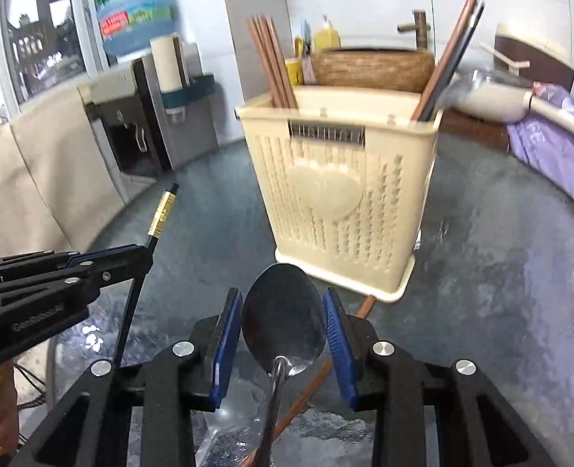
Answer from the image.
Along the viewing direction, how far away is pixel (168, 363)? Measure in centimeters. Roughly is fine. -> 7 centimeters
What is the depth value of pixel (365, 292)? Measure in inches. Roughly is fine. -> 9 inches
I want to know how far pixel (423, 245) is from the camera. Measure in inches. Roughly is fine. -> 11 inches
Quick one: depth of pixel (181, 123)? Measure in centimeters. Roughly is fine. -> 84 centimeters
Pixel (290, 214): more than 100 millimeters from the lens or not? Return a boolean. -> True
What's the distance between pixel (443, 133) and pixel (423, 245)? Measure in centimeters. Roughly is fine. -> 37 centimeters
